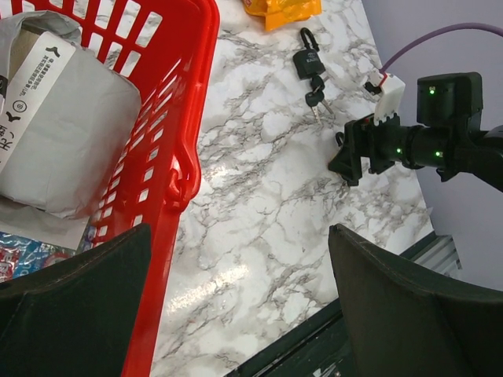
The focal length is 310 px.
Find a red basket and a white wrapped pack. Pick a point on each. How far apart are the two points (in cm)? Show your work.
Red basket: at (177, 169), depth ≈ 18.9 cm
White wrapped pack: at (63, 133), depth ≈ 20.9 cm
Offset across the image ≈ 8.8 cm
Depth offset = 20.9 − 18.9 = 2.0 cm
Distance = √(offset across the image² + depth offset²) = √(8.8² + 2.0²) = 9.0 cm
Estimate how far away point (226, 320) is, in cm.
43.9
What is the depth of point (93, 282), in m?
0.09
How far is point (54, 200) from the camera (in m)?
0.21
